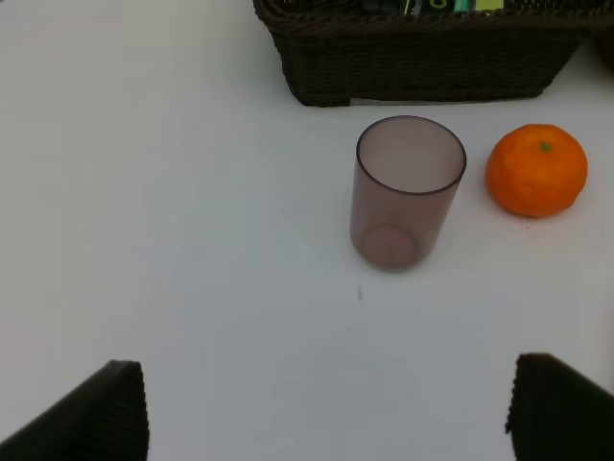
Suppose this picture is shown in an ordinary, unmirrored preview. Does the orange @ (538, 165) appear on the right or left side of the cup? -> Right
In which direction, rightward or leftward from the camera, would a sideways sweep of the orange @ (538, 165) bring it into contact with the cup? -> Leftward
